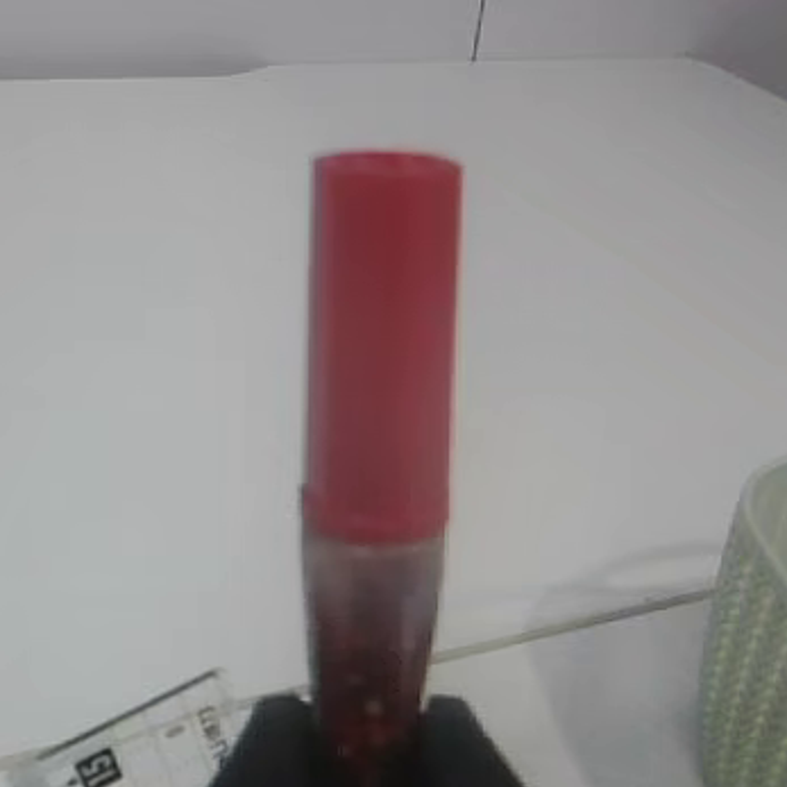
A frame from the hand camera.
Query: What is the length of the opaque red cap at its widest or tallest, whichever is longer (cm)?
Result: around 3.3 centimetres
Query: How much jaw opening does the opaque red cap require (cm)?
Result: around 1.2 centimetres
Query: How far is the opaque red cap from me, looking through this camera (cm)?
Result: around 8.9 centimetres
